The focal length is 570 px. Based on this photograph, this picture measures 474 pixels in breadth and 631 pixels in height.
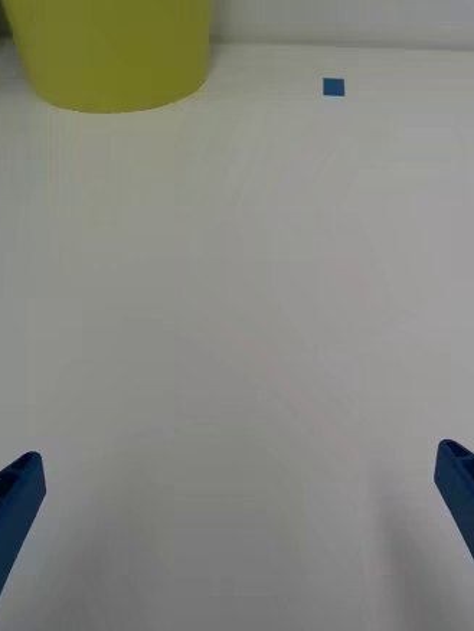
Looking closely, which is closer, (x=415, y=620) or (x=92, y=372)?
(x=415, y=620)

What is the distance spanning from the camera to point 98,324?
0.916 ft

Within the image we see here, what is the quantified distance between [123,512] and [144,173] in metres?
0.243

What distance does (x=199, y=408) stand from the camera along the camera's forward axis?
244 millimetres

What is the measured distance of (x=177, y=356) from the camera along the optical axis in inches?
10.41

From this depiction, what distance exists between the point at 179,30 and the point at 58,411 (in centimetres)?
32.4

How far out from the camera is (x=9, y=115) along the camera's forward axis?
446mm

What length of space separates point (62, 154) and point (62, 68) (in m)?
0.079

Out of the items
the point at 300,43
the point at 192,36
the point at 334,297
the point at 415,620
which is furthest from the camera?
the point at 300,43

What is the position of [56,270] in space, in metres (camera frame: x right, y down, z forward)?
(-0.098, -0.025, 0.309)

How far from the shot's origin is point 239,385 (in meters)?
0.253

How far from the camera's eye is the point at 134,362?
26.2 cm

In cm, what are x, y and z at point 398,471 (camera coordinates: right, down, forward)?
(6.3, 6.1, 22.2)

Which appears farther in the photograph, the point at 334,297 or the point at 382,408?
the point at 334,297

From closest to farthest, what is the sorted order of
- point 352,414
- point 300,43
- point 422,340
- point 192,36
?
point 352,414, point 422,340, point 192,36, point 300,43

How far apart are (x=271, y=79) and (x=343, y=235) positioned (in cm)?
23.6

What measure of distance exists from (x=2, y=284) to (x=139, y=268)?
0.073m

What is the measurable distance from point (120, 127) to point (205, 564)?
340 millimetres

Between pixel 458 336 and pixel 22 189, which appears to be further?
pixel 22 189

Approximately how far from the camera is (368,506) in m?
0.212

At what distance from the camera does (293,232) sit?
0.336 metres

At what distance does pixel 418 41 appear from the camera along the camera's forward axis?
561 mm

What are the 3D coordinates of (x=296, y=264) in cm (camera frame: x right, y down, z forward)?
(3.3, -2.8, 31.4)
